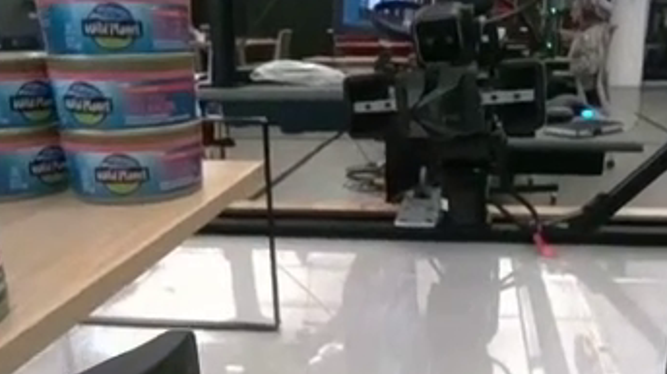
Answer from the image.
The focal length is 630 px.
- what in-plane offset gets the end effector aligned with the tuna can @ (109, 14) in the wrist cam view
I need it in centimetres. Reply in plain English.
- It needs 15.4 cm to the left and 5.9 cm up.
- Let me know the depth of the tuna can @ (109, 14). I need it in centimetres. Reply in plain English.
- The depth is 33.1 cm.
